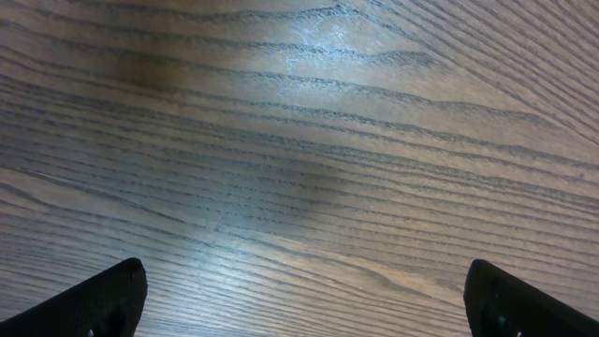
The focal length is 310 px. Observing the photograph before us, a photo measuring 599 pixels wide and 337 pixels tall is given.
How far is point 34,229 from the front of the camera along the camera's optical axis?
0.147 m

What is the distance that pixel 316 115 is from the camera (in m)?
0.151

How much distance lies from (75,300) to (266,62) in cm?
11.1

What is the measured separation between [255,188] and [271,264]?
50mm

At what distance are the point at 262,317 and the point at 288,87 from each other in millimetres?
143

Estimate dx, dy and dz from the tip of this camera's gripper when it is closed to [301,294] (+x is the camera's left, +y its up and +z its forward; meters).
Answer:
(-0.002, -0.045, 0.096)

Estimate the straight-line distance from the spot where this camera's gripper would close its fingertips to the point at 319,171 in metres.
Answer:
0.075

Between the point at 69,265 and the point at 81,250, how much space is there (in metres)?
0.011

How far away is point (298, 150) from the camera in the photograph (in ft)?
0.511

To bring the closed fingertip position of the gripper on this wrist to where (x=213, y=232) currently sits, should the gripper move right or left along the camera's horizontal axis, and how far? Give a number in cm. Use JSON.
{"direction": "left", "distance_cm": 4.6}

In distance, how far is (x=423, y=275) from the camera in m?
0.204

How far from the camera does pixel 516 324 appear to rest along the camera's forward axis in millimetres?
68

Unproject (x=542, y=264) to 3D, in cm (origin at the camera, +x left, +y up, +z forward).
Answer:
(-17.8, -7.0, 22.2)

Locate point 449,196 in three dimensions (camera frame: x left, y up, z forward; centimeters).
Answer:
(-9.0, -1.6, 18.3)

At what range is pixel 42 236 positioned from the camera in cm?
14.9

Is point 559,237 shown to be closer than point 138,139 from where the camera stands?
No

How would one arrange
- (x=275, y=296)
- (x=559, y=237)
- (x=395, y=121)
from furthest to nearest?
(x=559, y=237), (x=275, y=296), (x=395, y=121)

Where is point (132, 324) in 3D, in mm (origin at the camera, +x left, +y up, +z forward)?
(47, -43, 84)

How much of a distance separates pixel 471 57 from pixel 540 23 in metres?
0.040

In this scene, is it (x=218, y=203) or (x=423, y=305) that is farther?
(x=423, y=305)

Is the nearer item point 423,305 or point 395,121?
point 395,121

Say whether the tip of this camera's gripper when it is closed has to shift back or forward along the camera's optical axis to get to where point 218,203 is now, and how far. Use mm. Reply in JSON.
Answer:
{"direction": "forward", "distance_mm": 64}

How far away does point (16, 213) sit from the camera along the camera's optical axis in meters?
0.143

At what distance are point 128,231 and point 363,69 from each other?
5.67 inches

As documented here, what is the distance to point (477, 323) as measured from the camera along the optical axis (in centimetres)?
8.3

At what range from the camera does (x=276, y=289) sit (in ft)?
0.612

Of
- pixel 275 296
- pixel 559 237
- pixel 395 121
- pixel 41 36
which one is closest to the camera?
pixel 41 36
